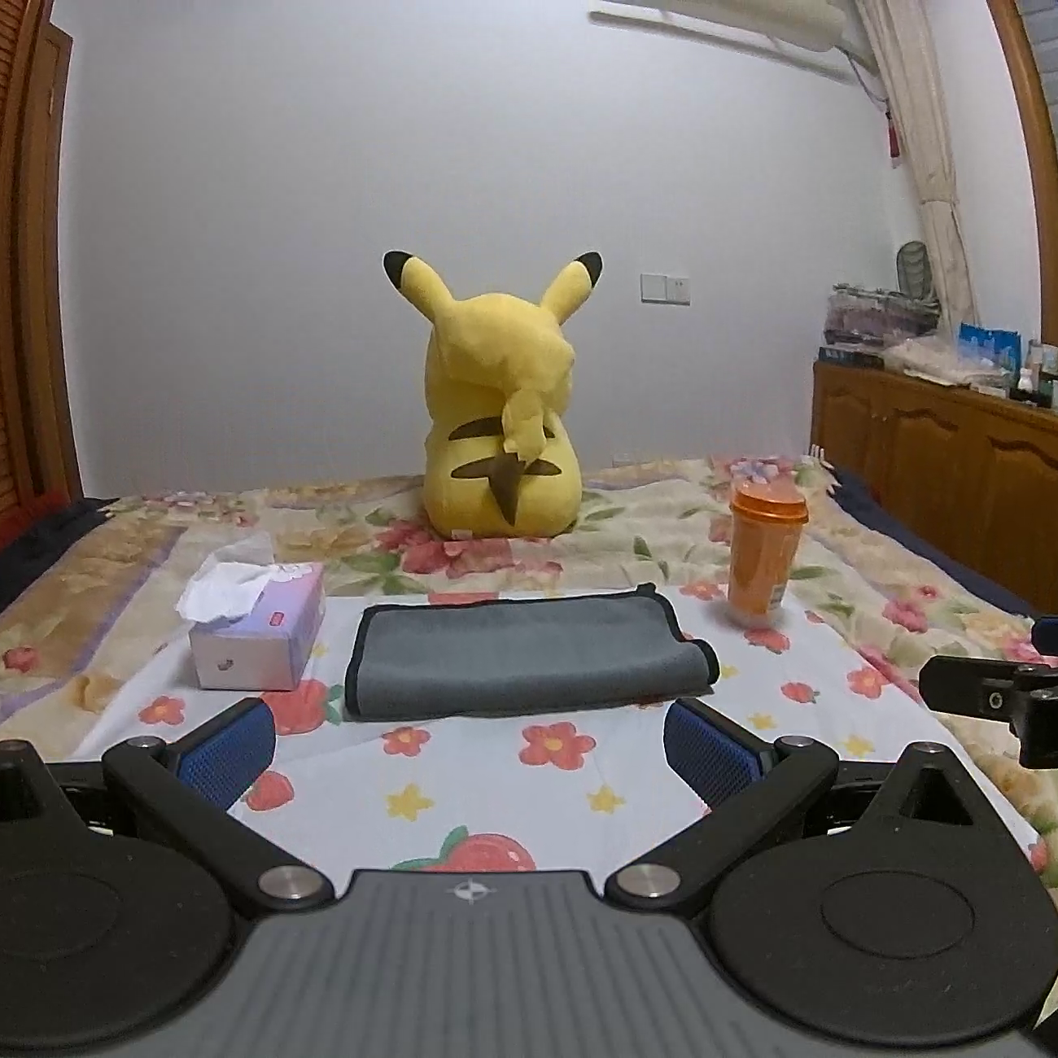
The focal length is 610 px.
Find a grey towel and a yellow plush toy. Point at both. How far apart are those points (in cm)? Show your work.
Grey towel: pixel (518, 656), depth ≈ 50.8 cm
Yellow plush toy: pixel (505, 408), depth ≈ 79.4 cm
Gap across the image ≈ 28.7 cm
Depth gap = 79.4 − 50.8 = 28.6 cm
Distance = √(gap across the image² + depth gap²) = √(28.7² + 28.6²) = 40.5 cm
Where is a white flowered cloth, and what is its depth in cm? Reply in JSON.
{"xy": [493, 782], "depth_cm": 38.1}
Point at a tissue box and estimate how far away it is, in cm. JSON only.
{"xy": [257, 627], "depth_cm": 46.7}
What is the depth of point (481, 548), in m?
0.815
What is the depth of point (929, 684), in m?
0.160
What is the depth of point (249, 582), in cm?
52.7
